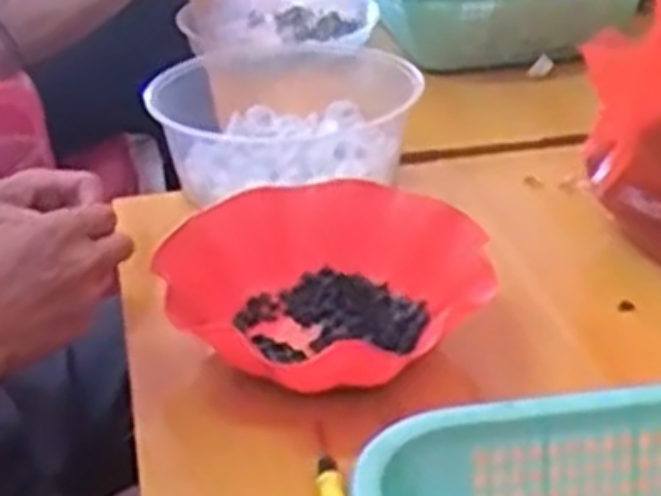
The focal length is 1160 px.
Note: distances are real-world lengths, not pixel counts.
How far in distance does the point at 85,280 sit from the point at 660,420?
34.8 centimetres

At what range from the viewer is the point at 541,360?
33.62 inches

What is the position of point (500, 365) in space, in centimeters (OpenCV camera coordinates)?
(12.0, 8.3, 84.0)

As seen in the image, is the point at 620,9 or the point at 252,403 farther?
the point at 620,9

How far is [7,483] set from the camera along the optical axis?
83.0cm

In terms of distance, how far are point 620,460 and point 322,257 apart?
34.1 cm

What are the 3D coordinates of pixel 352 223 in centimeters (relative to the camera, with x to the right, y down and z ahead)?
(1.7, -1.9, 90.3)

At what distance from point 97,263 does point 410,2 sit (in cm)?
66.2

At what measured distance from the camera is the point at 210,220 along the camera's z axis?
2.854 ft

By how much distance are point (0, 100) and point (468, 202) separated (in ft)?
1.847

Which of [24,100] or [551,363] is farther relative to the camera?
[24,100]

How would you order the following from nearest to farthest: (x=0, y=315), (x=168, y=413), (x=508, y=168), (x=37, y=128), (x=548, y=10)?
(x=0, y=315) → (x=168, y=413) → (x=508, y=168) → (x=548, y=10) → (x=37, y=128)

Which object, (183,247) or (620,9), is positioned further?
(620,9)

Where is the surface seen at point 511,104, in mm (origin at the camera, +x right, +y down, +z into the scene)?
(204, -163, 1316)

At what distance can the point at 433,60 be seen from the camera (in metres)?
1.288

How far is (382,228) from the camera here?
90.0cm

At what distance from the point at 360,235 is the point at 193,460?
21.3 cm

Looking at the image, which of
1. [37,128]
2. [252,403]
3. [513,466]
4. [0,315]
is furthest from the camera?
[37,128]

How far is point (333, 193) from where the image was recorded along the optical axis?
91.3 centimetres

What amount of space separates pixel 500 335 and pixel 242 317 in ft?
0.618

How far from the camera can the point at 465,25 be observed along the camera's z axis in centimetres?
126.3

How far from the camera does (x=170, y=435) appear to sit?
87.5cm

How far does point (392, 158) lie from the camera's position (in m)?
1.051
